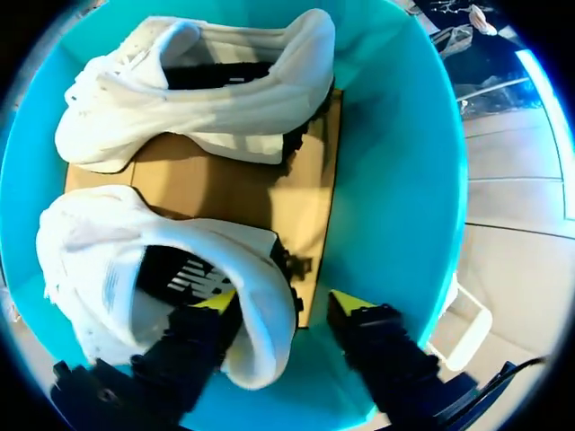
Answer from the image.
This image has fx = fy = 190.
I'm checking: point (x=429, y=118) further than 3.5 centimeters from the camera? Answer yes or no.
Yes.
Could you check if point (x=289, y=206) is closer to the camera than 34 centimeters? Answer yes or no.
Yes.
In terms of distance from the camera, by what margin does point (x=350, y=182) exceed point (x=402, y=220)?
Around 6.4 centimeters, I think.
